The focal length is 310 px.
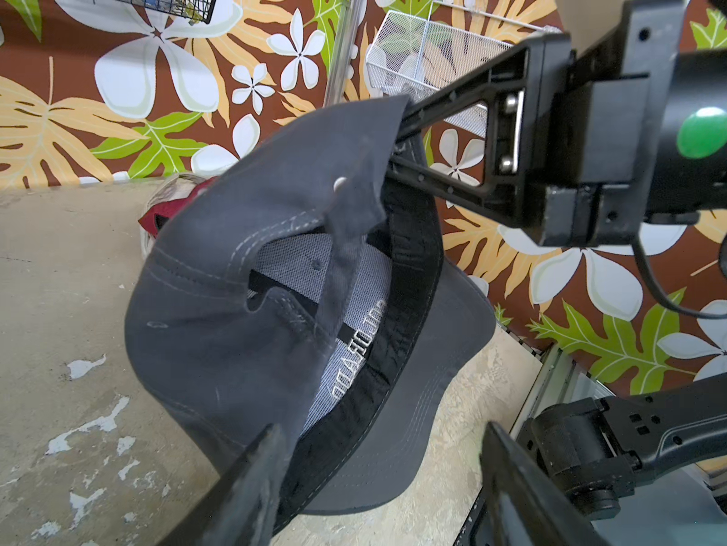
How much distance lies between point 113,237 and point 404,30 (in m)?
0.598

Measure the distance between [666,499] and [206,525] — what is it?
64.0 centimetres

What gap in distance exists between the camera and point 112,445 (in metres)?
0.305

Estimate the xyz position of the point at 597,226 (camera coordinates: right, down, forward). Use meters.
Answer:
(0.075, -0.014, 0.092)

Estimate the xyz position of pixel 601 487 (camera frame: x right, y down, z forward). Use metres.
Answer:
(0.214, 0.180, 0.260)

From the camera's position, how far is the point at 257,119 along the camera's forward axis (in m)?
0.714

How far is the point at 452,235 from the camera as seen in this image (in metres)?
0.683

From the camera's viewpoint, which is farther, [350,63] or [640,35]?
[350,63]

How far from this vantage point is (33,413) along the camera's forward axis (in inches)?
12.11

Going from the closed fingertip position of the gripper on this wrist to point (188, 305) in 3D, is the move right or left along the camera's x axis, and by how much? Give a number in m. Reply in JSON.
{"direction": "left", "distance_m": 0.073}

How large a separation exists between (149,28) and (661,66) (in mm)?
673

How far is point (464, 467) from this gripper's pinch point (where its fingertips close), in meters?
0.352

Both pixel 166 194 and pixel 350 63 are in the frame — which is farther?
pixel 350 63

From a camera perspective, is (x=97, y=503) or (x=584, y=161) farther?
(x=97, y=503)

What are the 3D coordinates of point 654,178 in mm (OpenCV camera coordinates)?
(106, -32, 102)

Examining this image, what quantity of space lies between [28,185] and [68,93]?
15.5cm

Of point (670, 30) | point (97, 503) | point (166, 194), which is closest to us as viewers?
point (670, 30)

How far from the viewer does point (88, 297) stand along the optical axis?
402mm

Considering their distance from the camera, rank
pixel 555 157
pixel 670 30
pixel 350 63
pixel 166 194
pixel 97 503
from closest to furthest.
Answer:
pixel 670 30, pixel 555 157, pixel 97 503, pixel 166 194, pixel 350 63

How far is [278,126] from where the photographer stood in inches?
29.80

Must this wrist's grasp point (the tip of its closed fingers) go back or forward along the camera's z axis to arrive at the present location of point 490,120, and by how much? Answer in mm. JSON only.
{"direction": "forward", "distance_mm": 32}

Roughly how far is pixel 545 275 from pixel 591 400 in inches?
12.46

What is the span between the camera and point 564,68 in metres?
0.102

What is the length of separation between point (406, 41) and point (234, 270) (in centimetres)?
67.3

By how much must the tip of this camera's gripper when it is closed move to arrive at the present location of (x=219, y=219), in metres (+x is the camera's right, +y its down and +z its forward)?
(-0.060, -0.067, 0.021)

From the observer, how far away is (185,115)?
24.09 inches

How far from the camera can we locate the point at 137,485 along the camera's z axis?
0.289 meters
